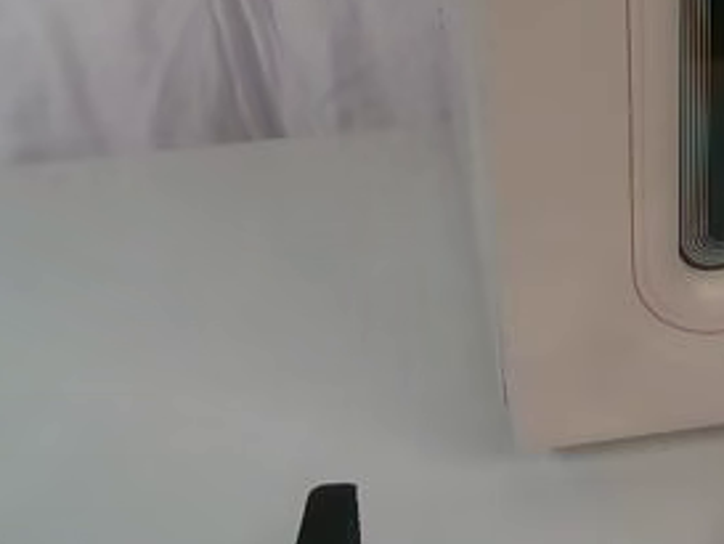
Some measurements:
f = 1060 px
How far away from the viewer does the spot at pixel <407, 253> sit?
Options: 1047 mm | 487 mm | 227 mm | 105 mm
487 mm
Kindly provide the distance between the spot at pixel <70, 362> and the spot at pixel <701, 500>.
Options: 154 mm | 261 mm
261 mm
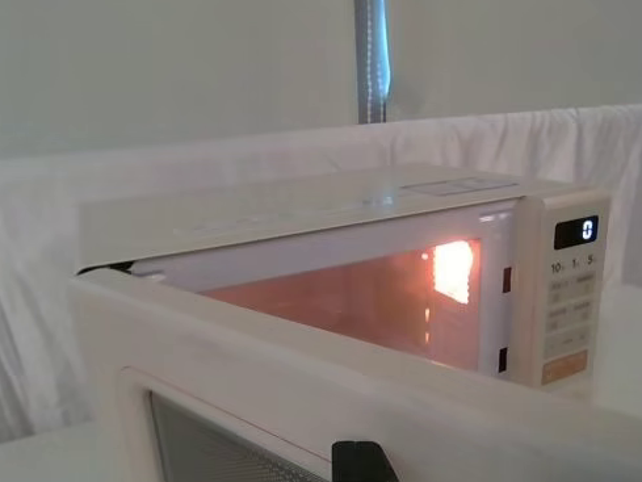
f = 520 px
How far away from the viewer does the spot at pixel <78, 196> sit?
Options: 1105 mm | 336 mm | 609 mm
609 mm
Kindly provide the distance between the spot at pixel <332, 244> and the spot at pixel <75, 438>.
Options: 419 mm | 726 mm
419 mm
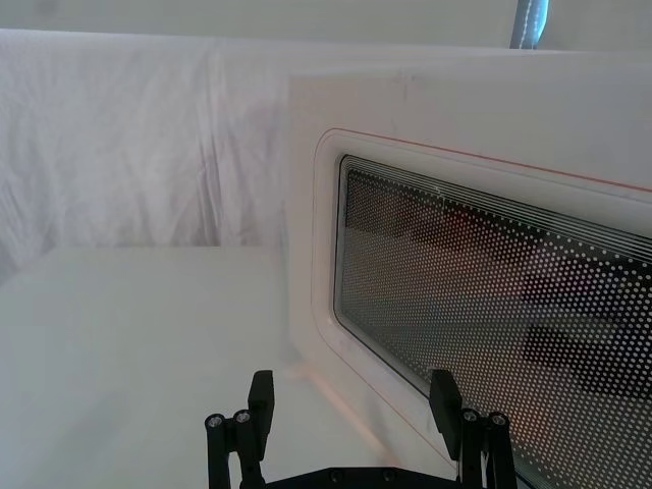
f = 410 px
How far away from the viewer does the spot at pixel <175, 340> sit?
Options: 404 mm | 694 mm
404 mm
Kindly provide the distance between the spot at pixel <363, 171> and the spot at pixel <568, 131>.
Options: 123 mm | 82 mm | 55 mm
123 mm
